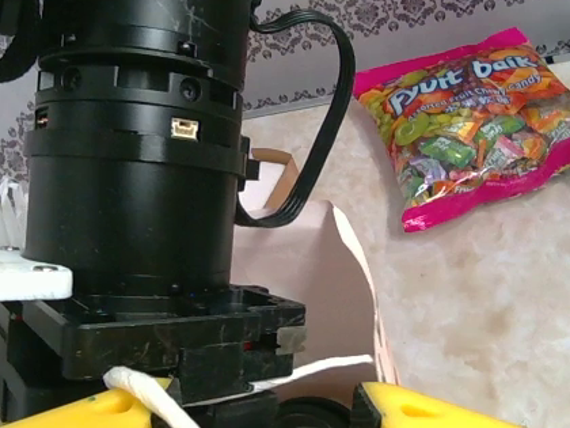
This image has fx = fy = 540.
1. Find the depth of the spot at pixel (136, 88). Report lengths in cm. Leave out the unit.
12.3
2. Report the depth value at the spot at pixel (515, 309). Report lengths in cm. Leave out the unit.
44.7
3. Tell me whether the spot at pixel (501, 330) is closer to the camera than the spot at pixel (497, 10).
Yes.
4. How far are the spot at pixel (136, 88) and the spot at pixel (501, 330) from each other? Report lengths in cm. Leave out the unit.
39.7
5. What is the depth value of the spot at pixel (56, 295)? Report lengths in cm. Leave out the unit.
11.4
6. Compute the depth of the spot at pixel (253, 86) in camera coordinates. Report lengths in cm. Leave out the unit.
80.9
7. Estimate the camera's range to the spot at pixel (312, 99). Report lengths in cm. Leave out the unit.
74.8
